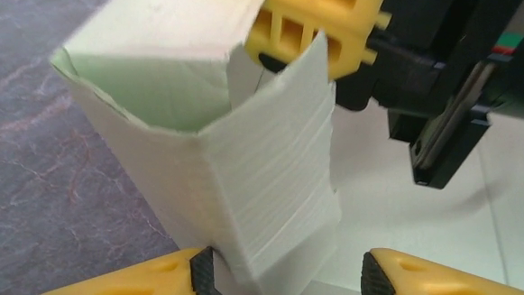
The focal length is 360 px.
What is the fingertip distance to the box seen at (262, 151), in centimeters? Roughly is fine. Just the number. 3
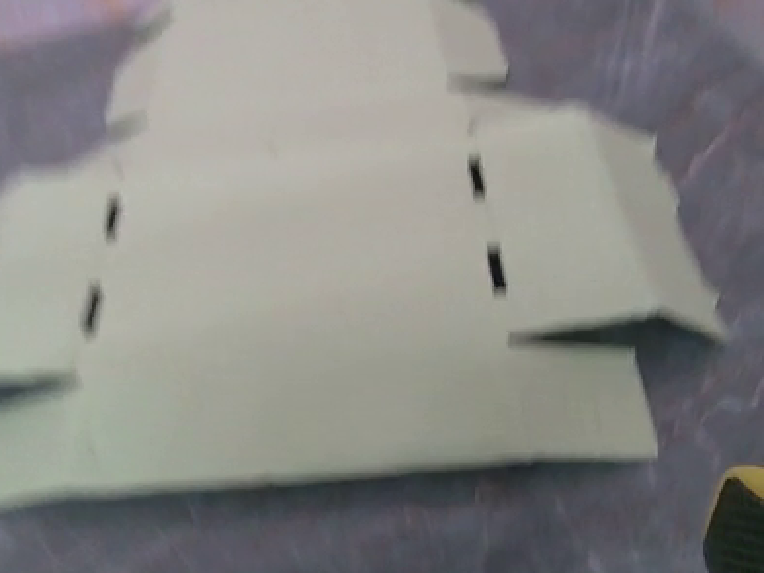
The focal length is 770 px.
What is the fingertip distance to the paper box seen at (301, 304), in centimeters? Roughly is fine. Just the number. 18
